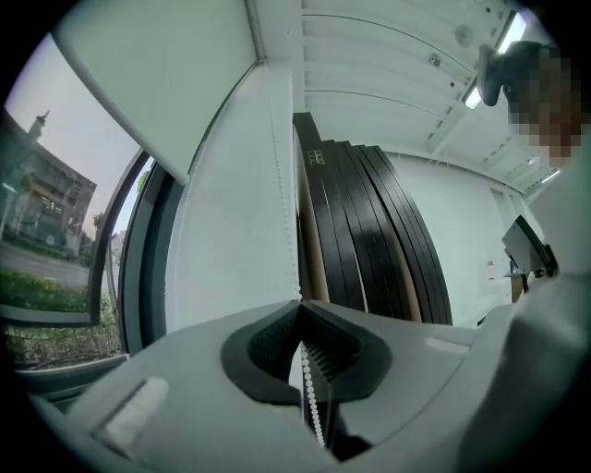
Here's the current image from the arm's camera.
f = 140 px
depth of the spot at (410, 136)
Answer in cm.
127.7 centimeters from the camera.
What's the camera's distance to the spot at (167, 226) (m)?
About 0.222 meters.
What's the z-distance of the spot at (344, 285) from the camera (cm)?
About 22.8 centimeters from the camera.
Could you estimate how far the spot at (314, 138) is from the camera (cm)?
34.0 centimeters.
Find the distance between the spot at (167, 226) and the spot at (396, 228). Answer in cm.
Somewhere around 58.4 centimeters.
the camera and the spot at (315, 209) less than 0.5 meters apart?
Yes.
